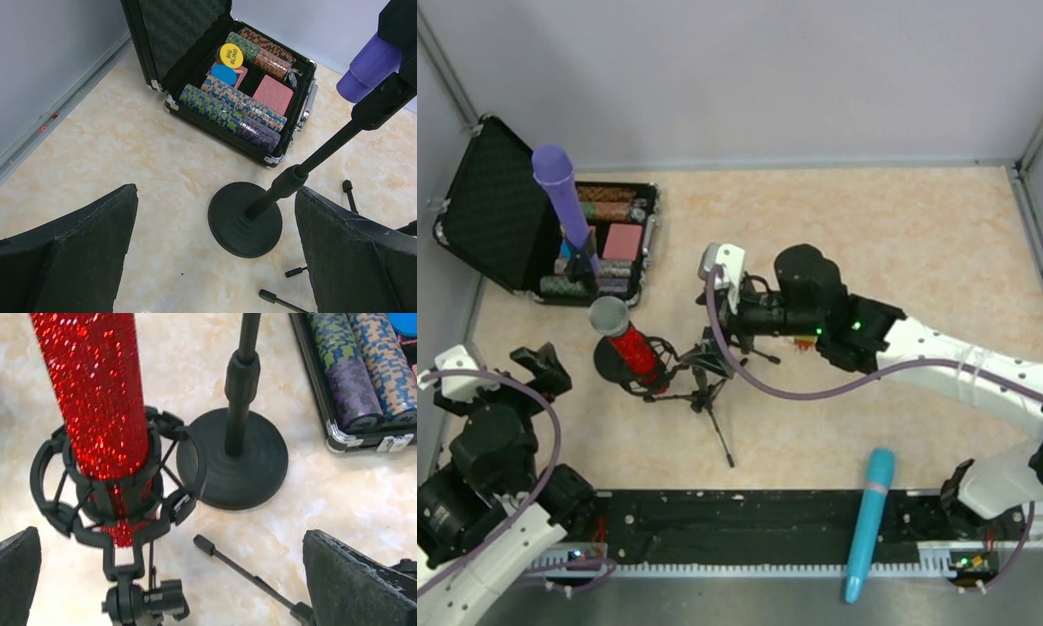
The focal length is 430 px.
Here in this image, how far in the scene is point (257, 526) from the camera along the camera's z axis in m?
0.407

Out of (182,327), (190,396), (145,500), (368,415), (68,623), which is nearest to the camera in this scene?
(145,500)

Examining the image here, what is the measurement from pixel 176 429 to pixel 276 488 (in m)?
0.182

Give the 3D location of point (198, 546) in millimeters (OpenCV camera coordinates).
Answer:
(-10, 70, 391)

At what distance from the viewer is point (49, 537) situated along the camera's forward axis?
396 mm

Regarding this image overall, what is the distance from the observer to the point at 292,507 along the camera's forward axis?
16.40 inches

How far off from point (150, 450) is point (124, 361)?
63 mm

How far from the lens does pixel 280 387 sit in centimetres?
48.1

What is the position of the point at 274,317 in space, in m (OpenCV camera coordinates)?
(0.078, -0.182, 0.528)

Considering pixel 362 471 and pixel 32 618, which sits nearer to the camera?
pixel 32 618

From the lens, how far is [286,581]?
385mm

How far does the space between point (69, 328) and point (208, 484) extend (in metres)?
0.275

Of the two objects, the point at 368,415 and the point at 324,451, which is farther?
the point at 324,451

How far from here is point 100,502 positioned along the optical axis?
0.742ft

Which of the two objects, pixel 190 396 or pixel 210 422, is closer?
pixel 210 422

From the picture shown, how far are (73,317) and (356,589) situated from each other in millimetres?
121

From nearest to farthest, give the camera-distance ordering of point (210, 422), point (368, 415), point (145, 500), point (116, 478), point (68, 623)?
point (116, 478), point (145, 500), point (68, 623), point (368, 415), point (210, 422)

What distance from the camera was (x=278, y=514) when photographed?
16.27 inches

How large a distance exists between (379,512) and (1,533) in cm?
35.9

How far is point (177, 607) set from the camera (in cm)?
19.5

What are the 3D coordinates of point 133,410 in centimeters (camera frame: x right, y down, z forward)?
(-3.4, -2.6, 19.3)

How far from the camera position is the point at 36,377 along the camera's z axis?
0.480 meters

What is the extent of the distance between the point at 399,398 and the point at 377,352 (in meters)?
0.059
